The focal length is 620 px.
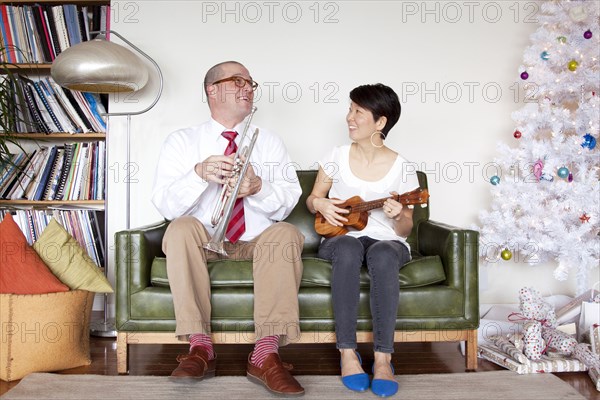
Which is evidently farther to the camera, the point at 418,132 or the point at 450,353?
the point at 418,132

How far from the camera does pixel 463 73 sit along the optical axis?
11.7ft

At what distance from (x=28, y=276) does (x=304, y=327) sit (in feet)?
3.64

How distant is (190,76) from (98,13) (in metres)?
0.67

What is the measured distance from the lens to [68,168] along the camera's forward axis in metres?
3.47

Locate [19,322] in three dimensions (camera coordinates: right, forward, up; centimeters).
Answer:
(-107, 237, -47)

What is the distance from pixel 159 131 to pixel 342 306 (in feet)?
5.62

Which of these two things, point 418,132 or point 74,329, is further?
point 418,132

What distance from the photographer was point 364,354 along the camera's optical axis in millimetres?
2742

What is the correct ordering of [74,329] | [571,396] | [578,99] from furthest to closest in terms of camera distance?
[578,99]
[74,329]
[571,396]

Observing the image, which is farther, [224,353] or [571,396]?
[224,353]

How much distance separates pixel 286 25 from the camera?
3527 mm

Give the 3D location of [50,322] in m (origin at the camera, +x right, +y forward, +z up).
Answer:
(-0.97, 2.43, -0.48)

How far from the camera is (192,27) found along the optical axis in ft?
11.5

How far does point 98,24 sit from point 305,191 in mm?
1607

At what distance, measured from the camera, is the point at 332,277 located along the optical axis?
238 cm

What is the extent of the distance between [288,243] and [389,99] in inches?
31.8

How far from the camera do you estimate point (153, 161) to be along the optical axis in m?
3.51

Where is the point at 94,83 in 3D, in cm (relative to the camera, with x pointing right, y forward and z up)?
(-97, 293, 55)

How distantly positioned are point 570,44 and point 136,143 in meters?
2.35

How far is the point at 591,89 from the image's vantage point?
317cm

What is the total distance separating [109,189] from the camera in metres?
3.49

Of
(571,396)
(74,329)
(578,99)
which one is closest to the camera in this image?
(571,396)
